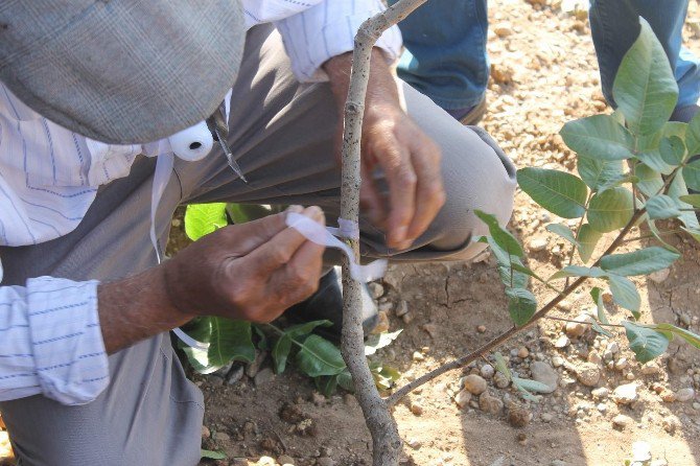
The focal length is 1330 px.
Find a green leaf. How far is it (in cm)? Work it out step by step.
Position in the image: (646, 84)
Edge pixels: (645, 20), (646, 133)
Size in pixels = √((646 − 645)² + (133 − 20)²) = 113 px
True size ≈ 10.2 cm
Depth = focal length × true size / size in pixels = 1330 × 10.2 / 113 = 120.1 cm
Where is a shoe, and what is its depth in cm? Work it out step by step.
Position in the image: (332, 306)
Edge pixels: (289, 307), (377, 309)
Size in pixels = √((377 − 289)² + (309 − 307)²) = 88 px
True size ≈ 12.3 cm
Depth = focal length × true size / size in pixels = 1330 × 12.3 / 88 = 185.9 cm
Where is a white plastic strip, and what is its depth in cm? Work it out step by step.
Position in the image: (335, 242)
Edge pixels: (287, 213), (380, 277)
Size in pixels = √((380 − 287)² + (277 − 213)²) = 113 px
True size ≈ 10.9 cm
Depth = focal length × true size / size in pixels = 1330 × 10.9 / 113 = 128.3 cm
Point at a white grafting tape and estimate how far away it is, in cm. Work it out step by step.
Position in the image: (192, 142)
Edge pixels: (172, 149), (211, 136)
Size in pixels = √((211 − 172)² + (149 − 136)²) = 41 px
True size ≈ 4.3 cm
Depth = focal length × true size / size in pixels = 1330 × 4.3 / 41 = 139.5 cm
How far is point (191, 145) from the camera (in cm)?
140.5
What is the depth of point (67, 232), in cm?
153.2
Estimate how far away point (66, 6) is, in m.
1.143
